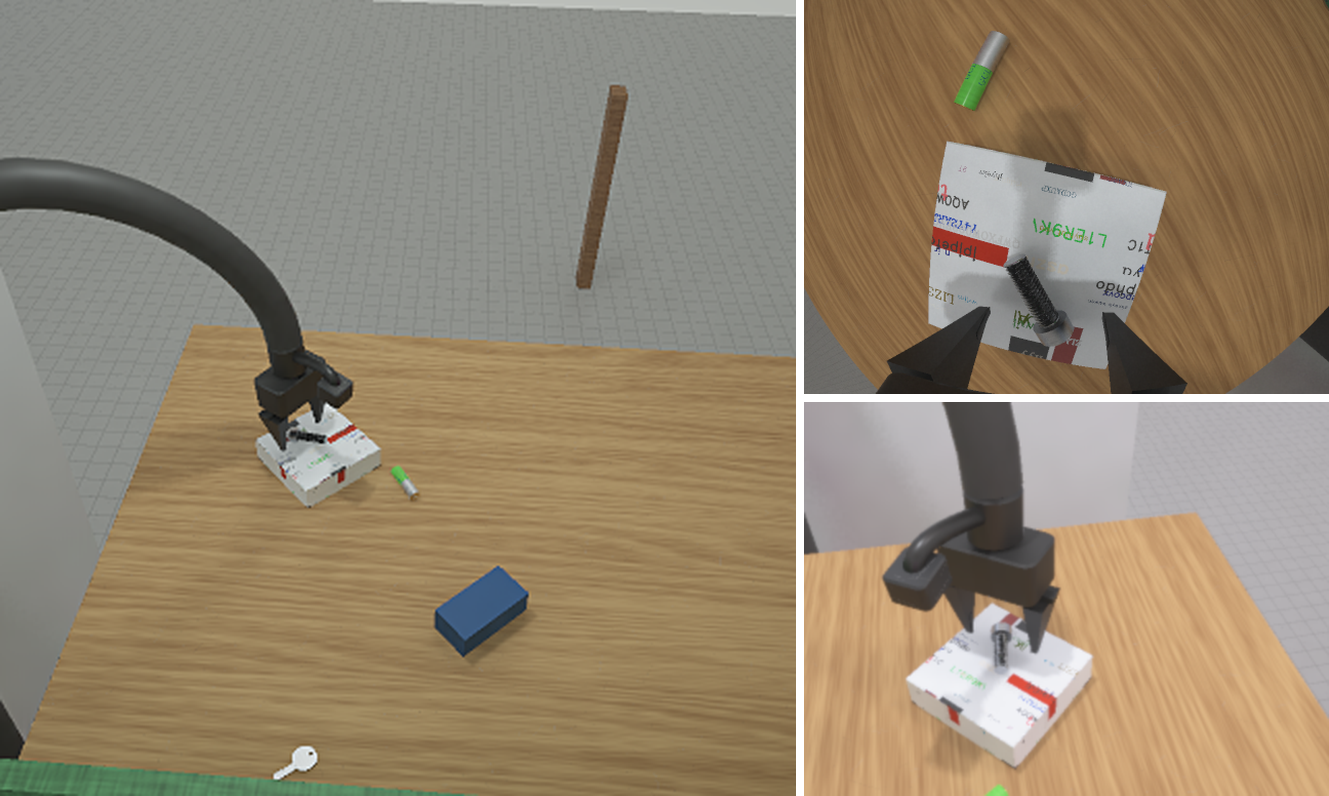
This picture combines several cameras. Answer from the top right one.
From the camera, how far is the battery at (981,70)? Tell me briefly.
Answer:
135 mm or so.
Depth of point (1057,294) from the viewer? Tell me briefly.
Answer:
129 mm.
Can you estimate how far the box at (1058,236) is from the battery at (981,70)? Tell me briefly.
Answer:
About 104 mm.
